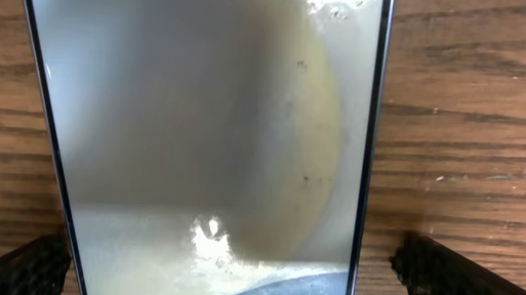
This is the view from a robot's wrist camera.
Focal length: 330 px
The horizontal and vertical correction to target the phone at pixel (210, 50) is 0.2 cm to the left and 5.6 cm up.
